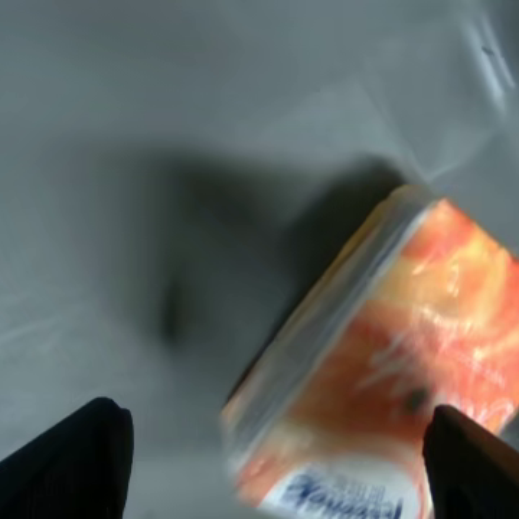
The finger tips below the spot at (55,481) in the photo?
no
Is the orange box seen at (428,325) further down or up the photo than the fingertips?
up
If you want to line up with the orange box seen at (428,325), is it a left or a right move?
right
